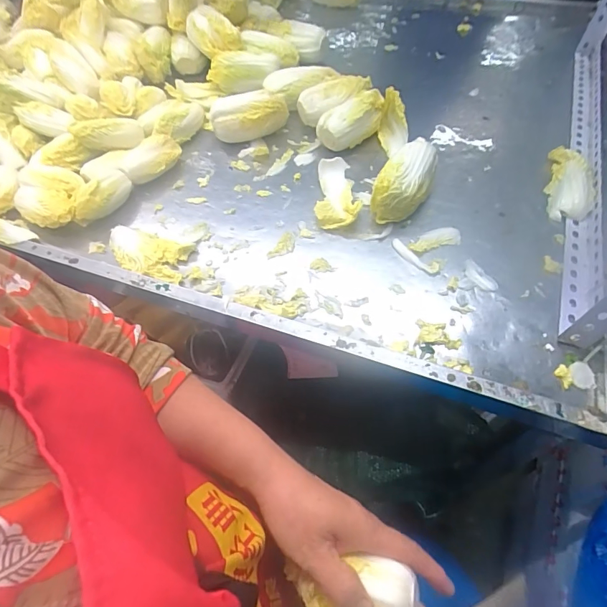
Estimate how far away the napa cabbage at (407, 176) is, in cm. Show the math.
Edges: (429, 141), (377, 223)
Actual size ≈ 14.6 cm
Apparent size = √((429 − 377)² + (223 − 141)²) = 97 px
Focal length ≈ 410 px
Distance = focal length × actual size / apparent size = 410 × 14.6 / 97 = 61.7 cm
